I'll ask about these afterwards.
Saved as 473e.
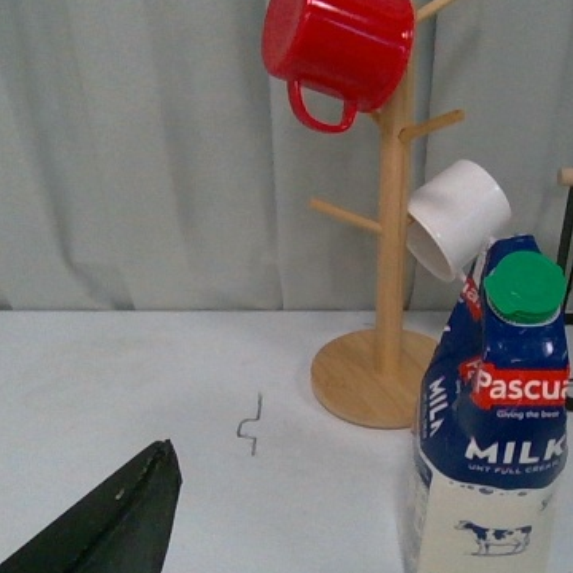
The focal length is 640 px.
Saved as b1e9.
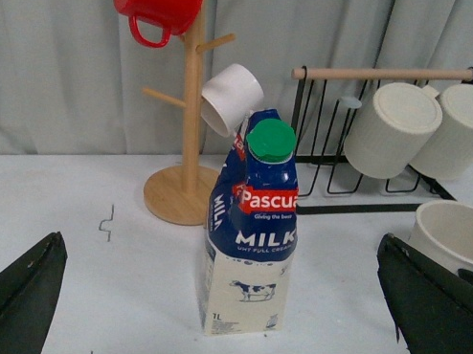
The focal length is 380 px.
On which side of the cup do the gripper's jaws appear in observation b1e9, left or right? left
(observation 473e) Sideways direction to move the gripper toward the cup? right
